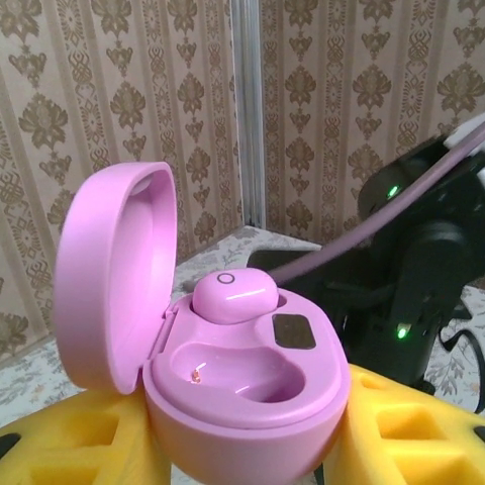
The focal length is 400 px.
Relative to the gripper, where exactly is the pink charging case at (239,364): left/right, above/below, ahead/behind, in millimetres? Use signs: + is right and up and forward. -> -1, 16, -9
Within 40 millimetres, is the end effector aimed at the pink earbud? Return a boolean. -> True
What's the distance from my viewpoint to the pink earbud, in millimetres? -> 89
